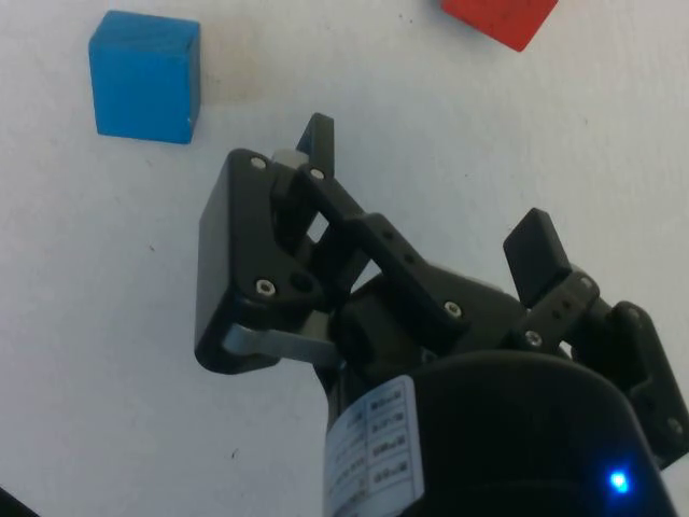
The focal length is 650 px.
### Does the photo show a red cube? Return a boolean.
True

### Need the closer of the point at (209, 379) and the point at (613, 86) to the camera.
The point at (613, 86)

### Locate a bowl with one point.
Not in this picture

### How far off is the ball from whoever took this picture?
Not in view

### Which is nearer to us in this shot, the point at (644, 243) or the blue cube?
The blue cube

